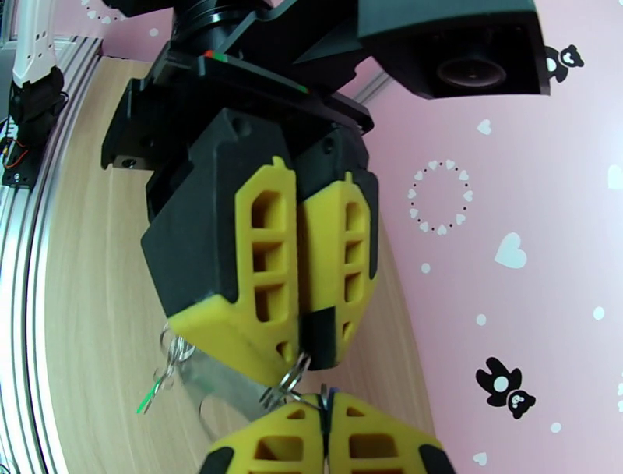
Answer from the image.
<question>How far away from the viewer does the spot at (216, 292) sit (centimetres)?</question>
<answer>Estimated at 7.3cm.</answer>
<question>camera-to-spot at (521, 439) minus camera-to-spot at (307, 443) (centimetres)?</question>
<answer>Estimated 39.8cm.</answer>
<question>Nearer to camera: the spot at (82, 146), or the spot at (532, 407)?</question>
<answer>The spot at (82, 146) is nearer the lens.</answer>
<question>From the camera, how far is the spot at (142, 276) (centimetres)?</question>
<answer>40.0cm, roughly.</answer>
<question>So how far away from us is the spot at (209, 403) in this picture (centimetres)?</question>
<answer>Depth: 38.4cm.</answer>
